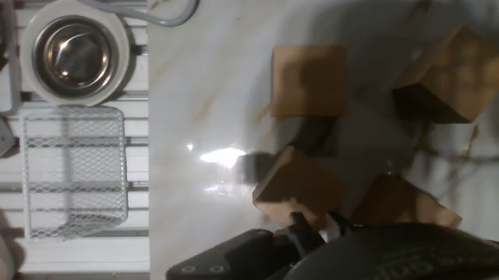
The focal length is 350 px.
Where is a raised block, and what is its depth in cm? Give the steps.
Position in the image: (298, 187)
Edges: (280, 223), (319, 165)
Span in pixels = √((319 − 280)² + (223 − 165)²) = 70 px
Real span ≈ 5.9 cm
Depth = focal length × real span ÷ span in pixels = 350 × 5.9 ÷ 70 = 29.5 cm
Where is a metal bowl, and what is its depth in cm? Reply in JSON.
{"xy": [70, 50], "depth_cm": 33.8}
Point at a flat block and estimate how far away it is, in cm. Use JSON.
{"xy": [309, 80], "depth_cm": 29.1}
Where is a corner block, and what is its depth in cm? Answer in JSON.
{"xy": [447, 74], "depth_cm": 29.2}
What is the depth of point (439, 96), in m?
0.293
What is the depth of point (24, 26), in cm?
35.1
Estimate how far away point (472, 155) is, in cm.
35.5
